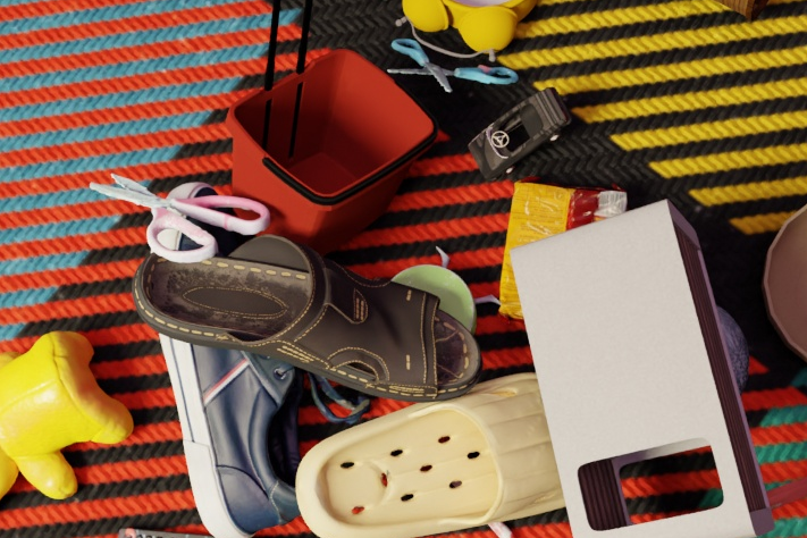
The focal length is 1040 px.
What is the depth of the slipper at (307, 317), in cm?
77.2
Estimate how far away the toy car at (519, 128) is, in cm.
87.8
